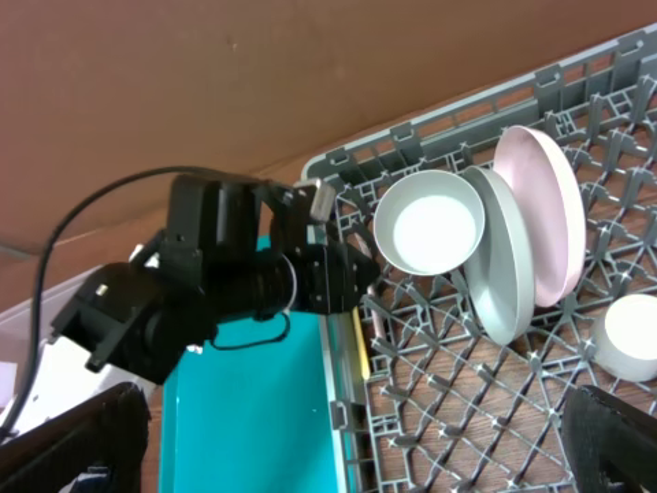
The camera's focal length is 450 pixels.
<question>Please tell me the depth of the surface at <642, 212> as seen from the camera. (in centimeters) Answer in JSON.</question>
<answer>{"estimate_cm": 49.2}</answer>
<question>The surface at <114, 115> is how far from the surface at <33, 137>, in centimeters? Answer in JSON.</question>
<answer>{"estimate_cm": 14.6}</answer>
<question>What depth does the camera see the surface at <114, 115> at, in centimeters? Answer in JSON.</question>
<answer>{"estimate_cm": 67.4}</answer>
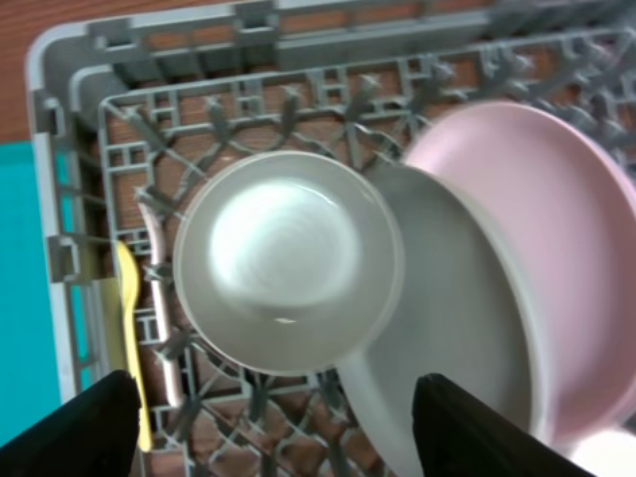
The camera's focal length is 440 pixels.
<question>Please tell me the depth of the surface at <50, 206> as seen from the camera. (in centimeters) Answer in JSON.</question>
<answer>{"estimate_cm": 25.4}</answer>
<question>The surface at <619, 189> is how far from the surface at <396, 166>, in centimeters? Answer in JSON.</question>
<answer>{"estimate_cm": 9.8}</answer>
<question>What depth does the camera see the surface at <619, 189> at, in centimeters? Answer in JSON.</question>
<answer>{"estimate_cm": 18.8}</answer>
